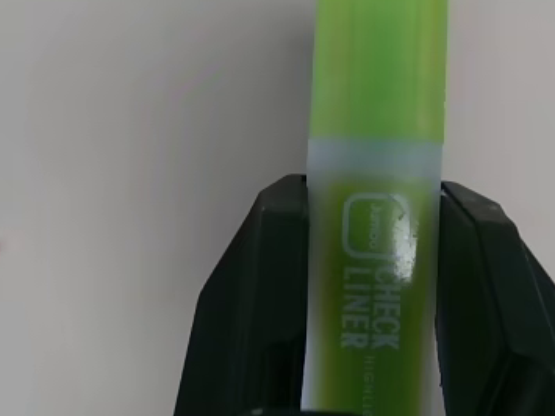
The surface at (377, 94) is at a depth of 10.5 centimetres.
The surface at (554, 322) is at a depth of 8.4 centimetres.
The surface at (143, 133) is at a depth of 17.1 centimetres.
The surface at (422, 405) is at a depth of 10.8 centimetres.
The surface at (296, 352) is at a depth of 7.9 centimetres.
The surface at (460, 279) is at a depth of 9.9 centimetres.
